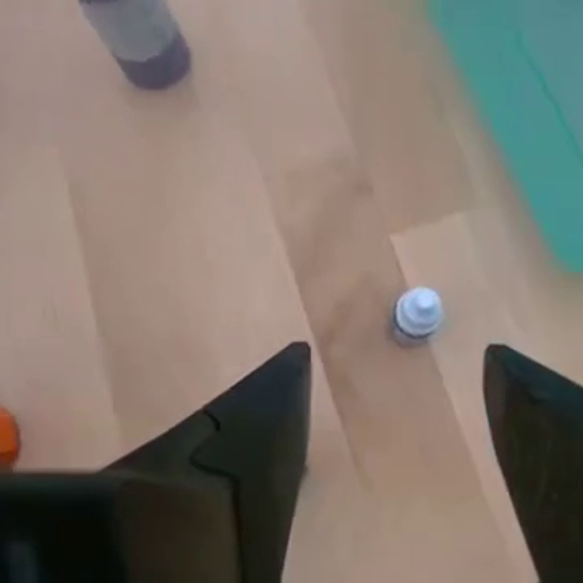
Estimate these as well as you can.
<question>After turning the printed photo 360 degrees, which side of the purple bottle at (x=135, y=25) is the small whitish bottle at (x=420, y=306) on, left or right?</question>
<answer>Right.</answer>
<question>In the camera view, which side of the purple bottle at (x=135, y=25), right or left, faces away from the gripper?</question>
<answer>Left.</answer>
